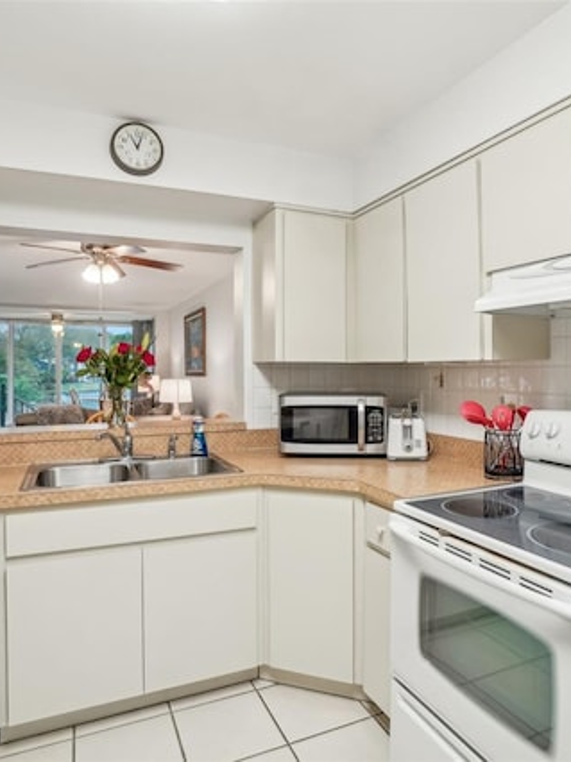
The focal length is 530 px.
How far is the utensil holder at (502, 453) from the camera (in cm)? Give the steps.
Edges: (502, 430), (502, 478)
Real size ~ 17.4 cm
Size in the image = 478 - 430 = 48 px
Distance = focal length * real size / size in the image = 530 * 17.4 / 48 = 192.1 cm
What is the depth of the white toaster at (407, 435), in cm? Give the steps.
Edges: (408, 416), (408, 460)
Real size ~ 19.1 cm
Size in the image = 460 - 416 = 44 px
Distance = focal length * real size / size in the image = 530 * 19.1 / 44 = 230.1 cm
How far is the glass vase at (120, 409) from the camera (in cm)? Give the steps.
Edges: (118, 386), (118, 428)
Real size ~ 18.2 cm
Size in the image = 428 - 386 = 42 px
Distance = focal length * real size / size in the image = 530 * 18.2 / 42 = 229.7 cm
